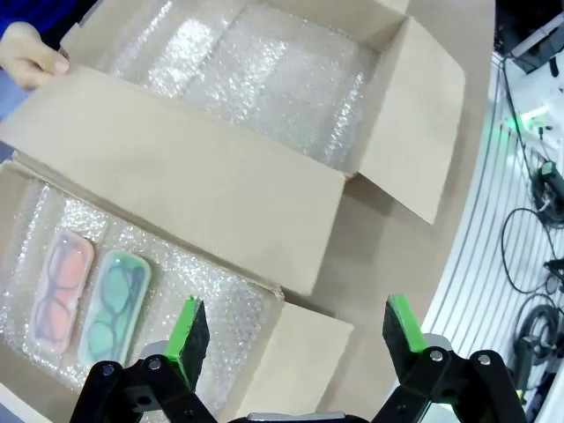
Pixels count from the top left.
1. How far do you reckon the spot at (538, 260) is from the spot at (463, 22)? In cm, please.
About 57.4 centimetres apart.
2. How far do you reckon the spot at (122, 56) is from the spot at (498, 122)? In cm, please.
About 80.1 centimetres apart.
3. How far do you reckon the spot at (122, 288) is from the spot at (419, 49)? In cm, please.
About 48.0 centimetres apart.
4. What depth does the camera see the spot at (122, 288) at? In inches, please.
The spot at (122, 288) sits about 14.0 inches away.
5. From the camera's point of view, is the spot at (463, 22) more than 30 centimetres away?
yes
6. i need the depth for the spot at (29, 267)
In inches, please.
I'd say 13.4 inches.
